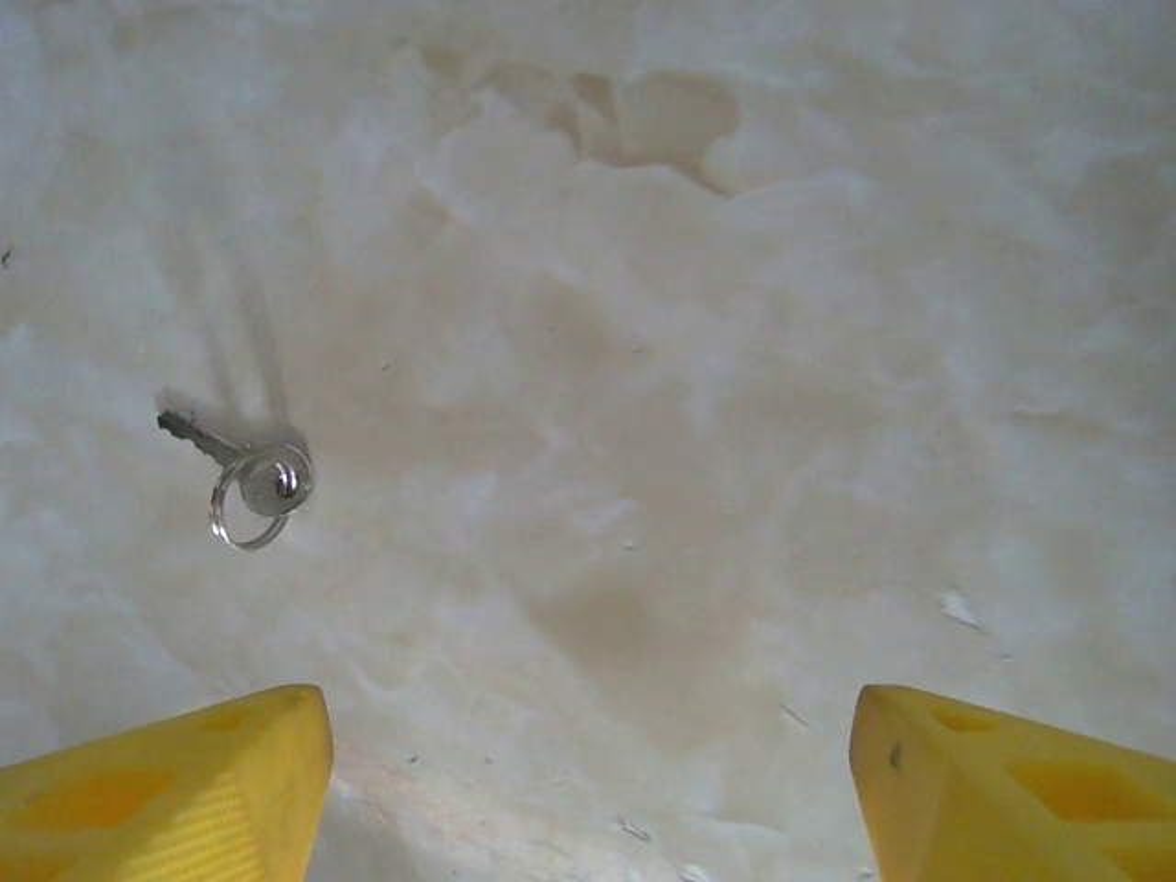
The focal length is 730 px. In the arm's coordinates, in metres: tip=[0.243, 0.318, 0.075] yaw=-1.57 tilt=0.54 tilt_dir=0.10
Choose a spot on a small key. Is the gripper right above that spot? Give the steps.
Small key: pixel (248, 473)
Going straight down, the gripper lands at: (607, 637)
Error right in the picture: about -0.081 m
Error up in the picture: about 0.036 m
Picture right, in the arm's axes = (cos(yaw), sin(yaw)) = (cos(-1.57), sin(-1.57)) = (0.001, -1.000)
Picture up, in the arm's axes = (-sin(yaw), cos(yaw)) = (1.000, 0.001)
Move = error right * picture right + error up * picture up = -0.081 * (0.001, -1.000) + 0.036 * (1.000, 0.001) = (0.036, 0.081) m
New position = tip + move = (0.243, 0.318) + (0.036, 0.081) = (0.279, 0.399) m
Distance to move = sqrt(0.036^2 + 0.081^2) = 0.089 m
Lined up (within 0.02 m)? 0.089 >= 0.02, so no
